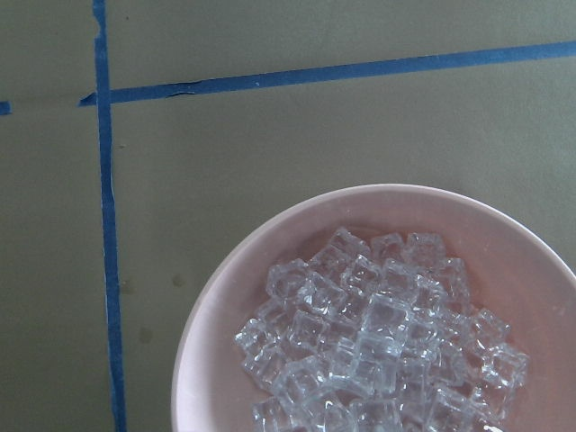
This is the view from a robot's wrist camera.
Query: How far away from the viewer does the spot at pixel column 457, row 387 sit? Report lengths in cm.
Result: 24.3 cm
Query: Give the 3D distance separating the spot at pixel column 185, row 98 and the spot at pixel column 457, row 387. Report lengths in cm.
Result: 26.2 cm
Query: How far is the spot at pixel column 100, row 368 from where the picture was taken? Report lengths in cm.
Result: 29.7 cm
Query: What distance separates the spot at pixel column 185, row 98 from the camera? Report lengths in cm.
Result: 30.4 cm
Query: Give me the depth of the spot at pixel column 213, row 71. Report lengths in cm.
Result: 30.4 cm
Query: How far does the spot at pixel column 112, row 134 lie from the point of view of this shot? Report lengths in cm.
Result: 30.6 cm
